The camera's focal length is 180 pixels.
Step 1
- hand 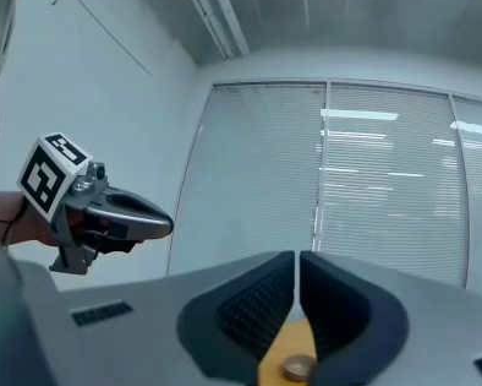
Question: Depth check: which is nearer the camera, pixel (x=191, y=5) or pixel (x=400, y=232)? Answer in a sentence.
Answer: Comparing pixel (x=191, y=5) with pixel (x=400, y=232), the nearer to the camera is pixel (x=400, y=232).

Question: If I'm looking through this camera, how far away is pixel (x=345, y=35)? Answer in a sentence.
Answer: Pixel (x=345, y=35) lies at roughly 3.9 feet from the camera.

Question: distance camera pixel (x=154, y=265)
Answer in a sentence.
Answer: Pixel (x=154, y=265) is at a depth of 4.9 feet.

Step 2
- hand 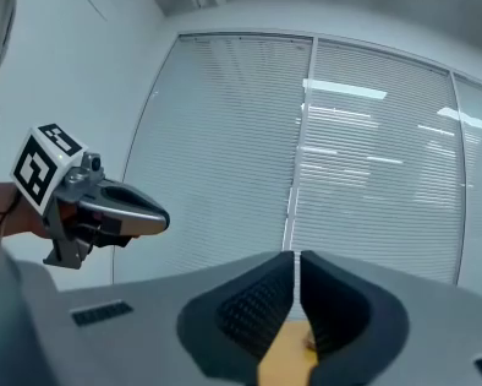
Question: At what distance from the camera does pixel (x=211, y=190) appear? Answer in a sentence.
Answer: The camera sees pixel (x=211, y=190) at a depth of 3.4 feet.

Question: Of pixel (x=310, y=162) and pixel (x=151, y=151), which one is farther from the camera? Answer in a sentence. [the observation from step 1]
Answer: Between pixel (x=151, y=151) and pixel (x=310, y=162), the object deeper in the scene is pixel (x=151, y=151).

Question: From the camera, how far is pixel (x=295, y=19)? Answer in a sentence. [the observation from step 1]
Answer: From the lens, pixel (x=295, y=19) is about 4.7 feet away.

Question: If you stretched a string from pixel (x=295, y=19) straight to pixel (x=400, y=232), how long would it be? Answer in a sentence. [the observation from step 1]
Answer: Pixel (x=295, y=19) and pixel (x=400, y=232) are 7.6 feet apart.

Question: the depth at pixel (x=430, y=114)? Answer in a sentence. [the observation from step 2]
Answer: The image puts pixel (x=430, y=114) at a depth of 2.2 feet.

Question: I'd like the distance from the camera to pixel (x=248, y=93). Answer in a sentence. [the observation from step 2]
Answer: The distance between the lens and pixel (x=248, y=93) is 3.3 feet.

